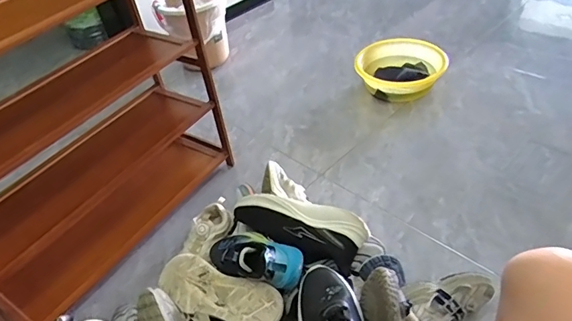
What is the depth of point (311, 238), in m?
0.873
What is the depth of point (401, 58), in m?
1.471
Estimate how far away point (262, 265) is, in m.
0.865
